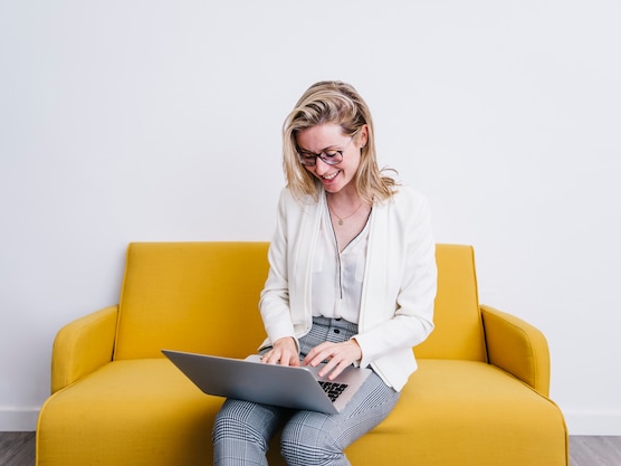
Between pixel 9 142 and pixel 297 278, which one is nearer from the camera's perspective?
pixel 297 278

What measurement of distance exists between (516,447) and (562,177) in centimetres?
121

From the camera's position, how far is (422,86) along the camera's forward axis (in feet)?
7.09

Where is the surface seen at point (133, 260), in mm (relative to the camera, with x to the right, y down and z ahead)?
(-693, 109, 2085)

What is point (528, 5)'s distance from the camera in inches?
84.7

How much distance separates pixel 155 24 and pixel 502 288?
1778 mm

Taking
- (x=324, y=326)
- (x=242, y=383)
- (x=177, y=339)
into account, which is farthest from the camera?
(x=177, y=339)

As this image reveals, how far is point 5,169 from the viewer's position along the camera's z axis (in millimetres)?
2174

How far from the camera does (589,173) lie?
220 cm

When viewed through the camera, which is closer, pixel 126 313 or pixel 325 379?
pixel 325 379

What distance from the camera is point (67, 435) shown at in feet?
4.74

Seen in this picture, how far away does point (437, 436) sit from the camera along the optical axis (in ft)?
4.69

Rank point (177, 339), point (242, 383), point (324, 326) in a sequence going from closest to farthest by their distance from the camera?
1. point (242, 383)
2. point (324, 326)
3. point (177, 339)

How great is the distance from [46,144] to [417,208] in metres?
1.55

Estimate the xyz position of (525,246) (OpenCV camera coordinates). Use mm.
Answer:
(887, 55, 2205)

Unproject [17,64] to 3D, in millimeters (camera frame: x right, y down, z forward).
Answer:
(-1189, -684, 2157)

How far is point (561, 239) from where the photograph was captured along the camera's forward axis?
221 cm

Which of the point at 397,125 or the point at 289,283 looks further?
the point at 397,125

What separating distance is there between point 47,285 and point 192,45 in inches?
45.4

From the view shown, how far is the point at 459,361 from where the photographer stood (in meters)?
1.92

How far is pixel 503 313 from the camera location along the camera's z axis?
6.33 feet

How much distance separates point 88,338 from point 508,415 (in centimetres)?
130

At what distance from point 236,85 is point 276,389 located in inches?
54.4
